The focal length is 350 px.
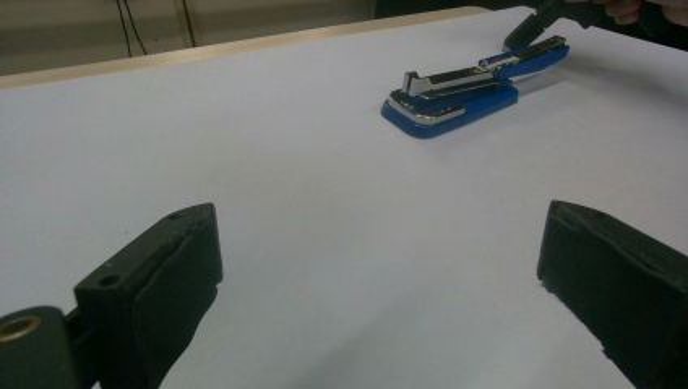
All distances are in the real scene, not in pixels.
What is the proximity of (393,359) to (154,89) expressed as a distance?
30.3 cm

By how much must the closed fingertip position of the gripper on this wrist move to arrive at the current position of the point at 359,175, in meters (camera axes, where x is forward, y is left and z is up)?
(0.127, -0.001, 0.020)

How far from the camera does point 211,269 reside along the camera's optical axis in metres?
0.083

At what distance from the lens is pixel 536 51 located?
0.339 metres

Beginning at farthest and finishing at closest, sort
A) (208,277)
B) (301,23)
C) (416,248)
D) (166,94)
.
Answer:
(301,23) > (166,94) > (416,248) > (208,277)

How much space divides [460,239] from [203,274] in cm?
15.8

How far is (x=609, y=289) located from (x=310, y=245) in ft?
0.467

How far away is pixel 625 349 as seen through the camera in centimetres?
6.9

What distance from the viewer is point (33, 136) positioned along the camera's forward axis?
0.839ft

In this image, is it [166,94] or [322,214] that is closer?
[322,214]

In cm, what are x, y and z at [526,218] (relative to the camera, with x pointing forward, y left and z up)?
(21.8, -11.3, -1.4)

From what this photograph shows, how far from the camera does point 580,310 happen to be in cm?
8.1

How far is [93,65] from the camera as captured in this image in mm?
399

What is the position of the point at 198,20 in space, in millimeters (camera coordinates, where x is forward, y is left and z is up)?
(1332, 555, 665)

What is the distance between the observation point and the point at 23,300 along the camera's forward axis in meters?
0.161

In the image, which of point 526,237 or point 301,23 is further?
point 301,23

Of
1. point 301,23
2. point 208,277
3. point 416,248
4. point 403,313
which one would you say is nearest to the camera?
point 208,277

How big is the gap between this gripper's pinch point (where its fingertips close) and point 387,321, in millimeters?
72

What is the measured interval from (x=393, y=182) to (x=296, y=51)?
23.9 centimetres

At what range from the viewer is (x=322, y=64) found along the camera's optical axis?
1.238 ft

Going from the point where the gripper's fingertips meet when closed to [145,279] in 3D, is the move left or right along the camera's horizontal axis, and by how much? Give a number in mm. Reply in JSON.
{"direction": "left", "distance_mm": 45}

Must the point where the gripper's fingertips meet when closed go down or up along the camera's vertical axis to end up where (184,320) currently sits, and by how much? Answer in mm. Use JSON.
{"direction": "down", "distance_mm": 19}

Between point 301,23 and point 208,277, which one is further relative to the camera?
point 301,23

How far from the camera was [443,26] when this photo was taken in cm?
49.0

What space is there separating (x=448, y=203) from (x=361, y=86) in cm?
16.9

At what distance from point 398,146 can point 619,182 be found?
6.28 inches

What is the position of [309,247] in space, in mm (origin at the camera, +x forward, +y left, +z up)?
(193, 19, -29)
